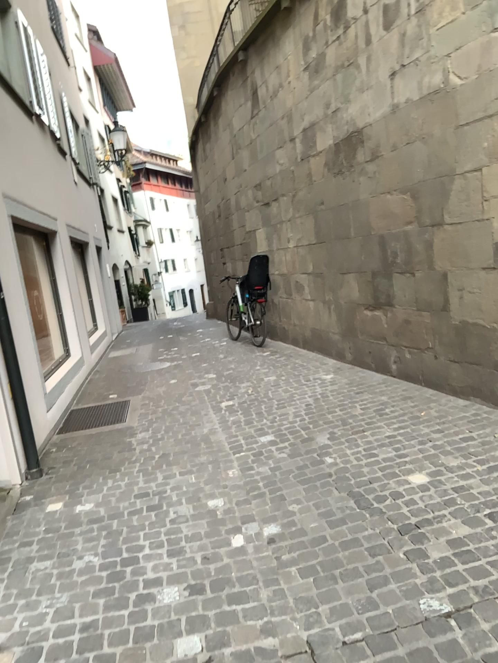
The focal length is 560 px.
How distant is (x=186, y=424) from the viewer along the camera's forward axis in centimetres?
495

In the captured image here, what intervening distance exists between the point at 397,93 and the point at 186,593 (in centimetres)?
414

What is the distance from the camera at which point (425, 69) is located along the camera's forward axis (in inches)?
168

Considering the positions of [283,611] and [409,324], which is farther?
[409,324]

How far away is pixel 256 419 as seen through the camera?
477 centimetres

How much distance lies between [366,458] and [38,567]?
1991mm

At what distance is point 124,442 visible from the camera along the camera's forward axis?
183 inches

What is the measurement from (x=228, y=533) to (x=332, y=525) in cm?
54

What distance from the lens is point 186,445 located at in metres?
4.39

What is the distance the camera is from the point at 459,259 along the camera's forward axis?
4121 mm

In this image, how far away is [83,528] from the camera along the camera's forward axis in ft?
10.4

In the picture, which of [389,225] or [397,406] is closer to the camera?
[397,406]

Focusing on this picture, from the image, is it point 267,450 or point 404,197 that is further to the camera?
point 404,197

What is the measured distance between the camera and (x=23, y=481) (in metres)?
4.02

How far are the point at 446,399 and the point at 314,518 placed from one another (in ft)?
6.46

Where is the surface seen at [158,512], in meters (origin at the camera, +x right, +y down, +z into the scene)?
(-0.54, 1.07, 3.26)

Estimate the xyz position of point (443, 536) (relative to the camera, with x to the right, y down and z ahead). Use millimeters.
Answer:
(898, 960, 2584)

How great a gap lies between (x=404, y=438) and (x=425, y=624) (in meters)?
1.78

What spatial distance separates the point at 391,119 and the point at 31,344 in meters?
3.66

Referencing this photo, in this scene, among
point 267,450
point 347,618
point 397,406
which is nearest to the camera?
point 347,618

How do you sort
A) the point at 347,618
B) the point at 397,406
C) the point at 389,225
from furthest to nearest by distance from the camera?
the point at 389,225 > the point at 397,406 > the point at 347,618

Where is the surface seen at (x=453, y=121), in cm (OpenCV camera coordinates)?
(145, -148, 396)

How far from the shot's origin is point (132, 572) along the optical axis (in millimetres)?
2664
